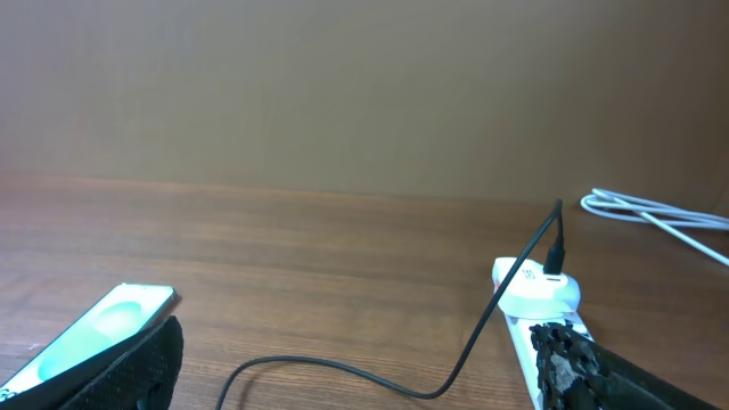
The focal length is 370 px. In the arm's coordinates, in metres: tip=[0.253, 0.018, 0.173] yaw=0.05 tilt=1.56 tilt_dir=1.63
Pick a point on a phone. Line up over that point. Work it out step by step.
Phone: pixel (132, 305)
Where the gripper would land: below the picture
Error right in the picture ~ -0.220 m
Error up in the picture ~ 0.208 m
Picture right, in the arm's axes = (cos(yaw), sin(yaw)) = (cos(0.05), sin(0.05)) = (0.999, 0.050)
Picture up, in the arm's axes = (-sin(yaw), cos(yaw)) = (-0.050, 0.999)
Move = error right * picture right + error up * picture up = -0.220 * (0.999, 0.050) + 0.208 * (-0.050, 0.999) = (-0.230, 0.197) m
Goal = tip + move = (0.253, 0.018) + (-0.230, 0.197) = (0.023, 0.215) m
Length of the move = sqrt((-0.230)**2 + 0.197**2) = 0.303 m
Lined up before moving (within 0.02 m)? 0.303 >= 0.02, so no
